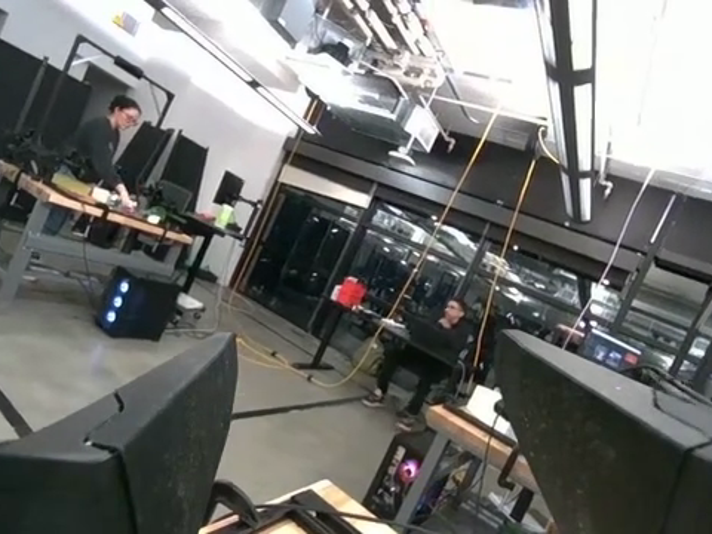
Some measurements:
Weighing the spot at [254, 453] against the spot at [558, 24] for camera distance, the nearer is the spot at [558, 24].
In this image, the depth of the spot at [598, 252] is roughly 15.6 ft.
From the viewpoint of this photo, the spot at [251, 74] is 16.1 ft away.
